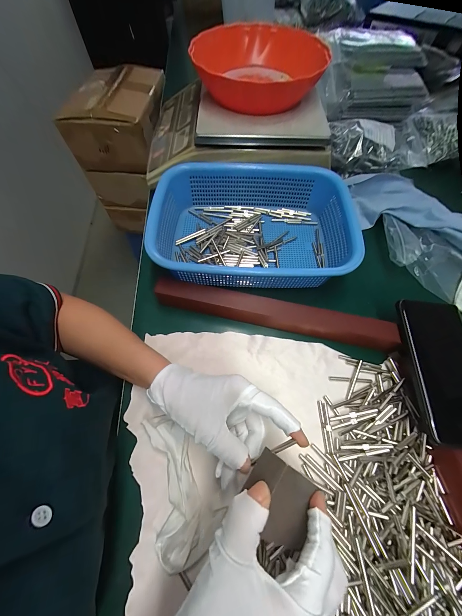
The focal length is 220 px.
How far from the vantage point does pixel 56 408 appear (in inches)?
6.41

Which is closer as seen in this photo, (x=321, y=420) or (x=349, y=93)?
(x=321, y=420)

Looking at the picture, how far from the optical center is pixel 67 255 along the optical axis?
649 mm

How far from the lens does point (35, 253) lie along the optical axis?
0.589 meters

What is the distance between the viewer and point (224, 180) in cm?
37.1

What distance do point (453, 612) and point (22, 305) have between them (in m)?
0.457

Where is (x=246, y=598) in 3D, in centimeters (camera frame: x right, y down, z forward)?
(0.9, 17.5, 13.4)

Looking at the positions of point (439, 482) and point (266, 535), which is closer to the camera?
point (266, 535)

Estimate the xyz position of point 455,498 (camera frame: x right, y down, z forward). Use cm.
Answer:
(22.3, 18.9, 22.1)

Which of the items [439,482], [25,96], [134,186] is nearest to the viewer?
[439,482]

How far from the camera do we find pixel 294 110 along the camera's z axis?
363 mm

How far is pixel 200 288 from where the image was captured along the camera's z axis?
300 mm

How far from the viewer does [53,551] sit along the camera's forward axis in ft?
0.403

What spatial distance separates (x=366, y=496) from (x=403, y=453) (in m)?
0.060

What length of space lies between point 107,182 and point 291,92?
522 millimetres

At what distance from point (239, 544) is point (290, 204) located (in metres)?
0.440

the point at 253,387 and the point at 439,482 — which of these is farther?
the point at 439,482

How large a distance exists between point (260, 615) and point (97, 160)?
778 mm

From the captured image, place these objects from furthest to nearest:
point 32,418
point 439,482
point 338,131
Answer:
point 338,131 → point 439,482 → point 32,418

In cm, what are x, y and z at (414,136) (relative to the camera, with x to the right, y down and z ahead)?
(38.5, -35.9, 46.6)

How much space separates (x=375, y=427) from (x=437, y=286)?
255mm

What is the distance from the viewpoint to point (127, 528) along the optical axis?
0.714 feet

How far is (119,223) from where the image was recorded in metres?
0.735
